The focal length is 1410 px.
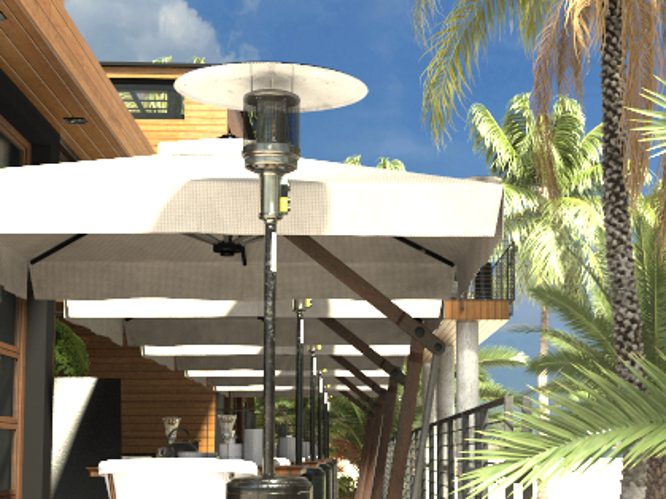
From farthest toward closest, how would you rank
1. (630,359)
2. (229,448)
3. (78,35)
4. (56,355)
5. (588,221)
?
(588,221) > (630,359) > (56,355) > (78,35) > (229,448)

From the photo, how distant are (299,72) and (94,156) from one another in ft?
18.6

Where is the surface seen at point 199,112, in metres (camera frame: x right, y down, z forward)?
(-2.14, -2.22, 23.23)

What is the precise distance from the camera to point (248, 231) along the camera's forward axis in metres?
5.61

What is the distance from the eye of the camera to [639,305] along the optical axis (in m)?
21.5

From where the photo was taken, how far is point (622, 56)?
66.5 feet

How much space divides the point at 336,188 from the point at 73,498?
5.71 meters

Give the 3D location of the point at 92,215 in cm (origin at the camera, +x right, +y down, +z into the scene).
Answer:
(-93, -13, 562)

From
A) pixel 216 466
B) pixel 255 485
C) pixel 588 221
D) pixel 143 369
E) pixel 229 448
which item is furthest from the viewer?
pixel 588 221

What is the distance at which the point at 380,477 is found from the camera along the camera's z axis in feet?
32.6

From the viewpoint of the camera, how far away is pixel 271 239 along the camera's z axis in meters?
5.12

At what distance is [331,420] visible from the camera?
122 ft

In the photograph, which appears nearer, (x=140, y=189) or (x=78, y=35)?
(x=140, y=189)

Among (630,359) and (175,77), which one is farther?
(175,77)

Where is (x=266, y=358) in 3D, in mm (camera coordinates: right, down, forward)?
(-236, 389, 5054)

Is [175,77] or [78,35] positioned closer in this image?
[78,35]

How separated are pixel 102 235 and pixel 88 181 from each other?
6.86 feet

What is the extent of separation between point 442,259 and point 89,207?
2753 millimetres

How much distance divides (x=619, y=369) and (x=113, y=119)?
1168cm

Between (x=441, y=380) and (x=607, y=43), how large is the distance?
10.2 m

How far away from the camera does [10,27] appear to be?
743 cm

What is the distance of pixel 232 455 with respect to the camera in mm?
6544

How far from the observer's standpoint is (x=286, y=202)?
5136 millimetres
